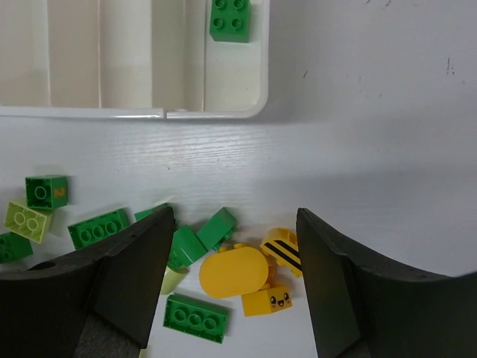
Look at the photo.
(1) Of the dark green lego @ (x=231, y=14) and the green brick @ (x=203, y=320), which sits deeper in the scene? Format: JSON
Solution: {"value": "green brick"}
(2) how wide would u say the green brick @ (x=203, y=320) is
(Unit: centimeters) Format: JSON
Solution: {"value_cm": 3.5}
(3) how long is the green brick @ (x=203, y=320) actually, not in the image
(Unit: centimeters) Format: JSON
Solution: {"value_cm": 6.5}
